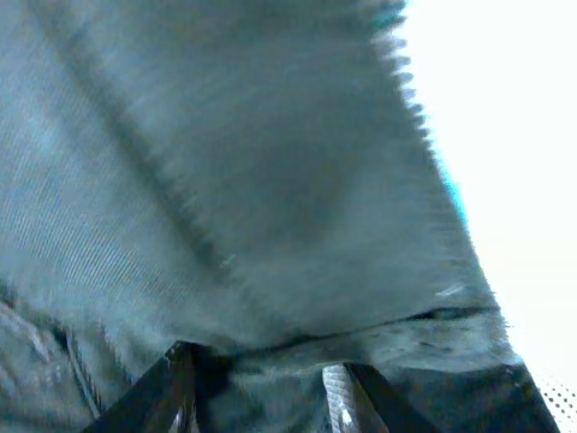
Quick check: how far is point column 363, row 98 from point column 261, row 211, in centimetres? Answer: That's roughly 3.3 cm.
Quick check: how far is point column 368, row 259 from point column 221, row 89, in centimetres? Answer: That's roughly 5.1 cm.
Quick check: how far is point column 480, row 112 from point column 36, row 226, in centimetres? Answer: That's roughly 11.1 cm.
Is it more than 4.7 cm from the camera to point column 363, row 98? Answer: Yes.
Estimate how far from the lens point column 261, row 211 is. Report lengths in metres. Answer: It's roughly 0.091 m from the lens.
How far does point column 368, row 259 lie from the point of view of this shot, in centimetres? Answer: Around 9.3 cm.
